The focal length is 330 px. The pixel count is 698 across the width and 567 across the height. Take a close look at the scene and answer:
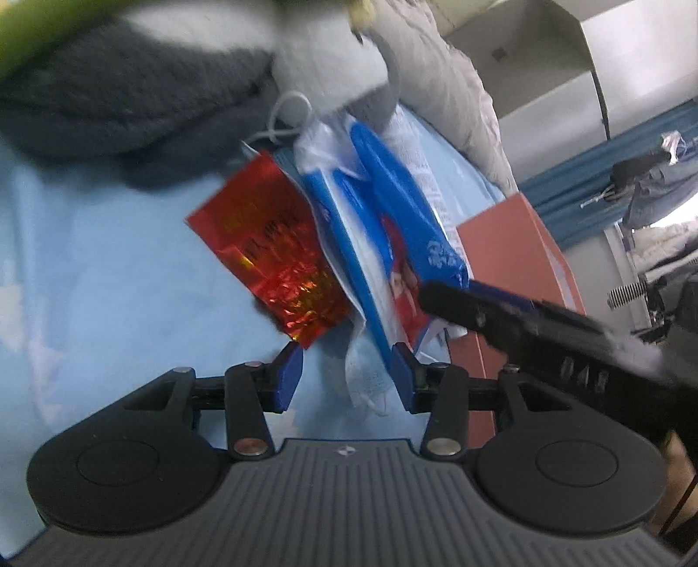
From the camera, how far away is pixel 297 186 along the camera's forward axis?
6.25 inches

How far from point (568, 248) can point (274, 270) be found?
8.043 feet

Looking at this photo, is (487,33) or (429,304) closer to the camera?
(429,304)

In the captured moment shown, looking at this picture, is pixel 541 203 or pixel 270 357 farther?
pixel 541 203

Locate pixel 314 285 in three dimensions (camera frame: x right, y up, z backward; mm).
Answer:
(-18, -6, -175)

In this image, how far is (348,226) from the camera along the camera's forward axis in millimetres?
159

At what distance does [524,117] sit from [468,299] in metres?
1.946

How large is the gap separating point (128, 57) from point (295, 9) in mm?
102

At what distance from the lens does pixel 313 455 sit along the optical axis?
0.057 metres

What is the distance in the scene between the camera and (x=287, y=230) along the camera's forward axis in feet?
0.544

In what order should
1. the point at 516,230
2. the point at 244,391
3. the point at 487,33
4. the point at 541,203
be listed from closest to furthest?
1. the point at 244,391
2. the point at 516,230
3. the point at 487,33
4. the point at 541,203

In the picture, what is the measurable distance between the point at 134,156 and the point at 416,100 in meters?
0.449

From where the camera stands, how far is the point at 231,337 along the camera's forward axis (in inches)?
5.95

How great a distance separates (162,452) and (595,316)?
8.027 feet

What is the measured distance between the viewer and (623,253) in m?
1.611

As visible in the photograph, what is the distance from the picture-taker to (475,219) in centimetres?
31.8

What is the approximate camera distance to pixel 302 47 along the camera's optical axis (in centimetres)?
14.7

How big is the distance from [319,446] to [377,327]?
119 mm

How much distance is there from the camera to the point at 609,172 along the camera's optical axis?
158.9 cm

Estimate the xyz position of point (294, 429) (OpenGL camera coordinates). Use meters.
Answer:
(-0.028, -0.080, -0.154)

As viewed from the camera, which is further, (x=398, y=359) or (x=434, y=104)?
(x=434, y=104)

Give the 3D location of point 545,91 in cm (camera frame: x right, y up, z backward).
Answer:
(110.5, 102.9, -138.1)

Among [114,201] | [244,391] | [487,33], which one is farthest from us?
[487,33]
